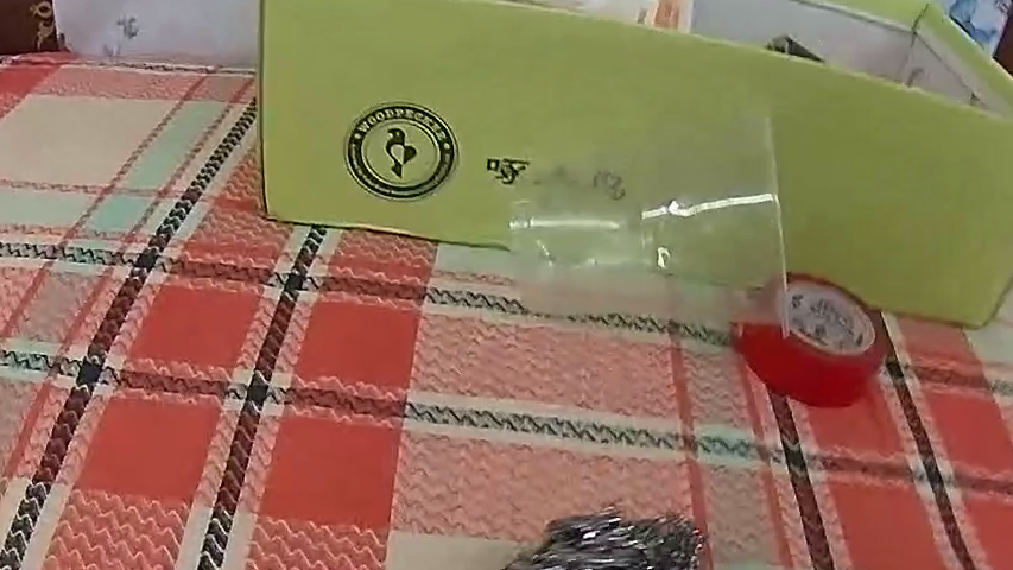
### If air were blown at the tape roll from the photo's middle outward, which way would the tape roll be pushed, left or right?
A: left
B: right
B

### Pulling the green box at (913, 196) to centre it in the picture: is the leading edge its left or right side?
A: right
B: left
B

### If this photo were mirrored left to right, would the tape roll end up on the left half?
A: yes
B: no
A

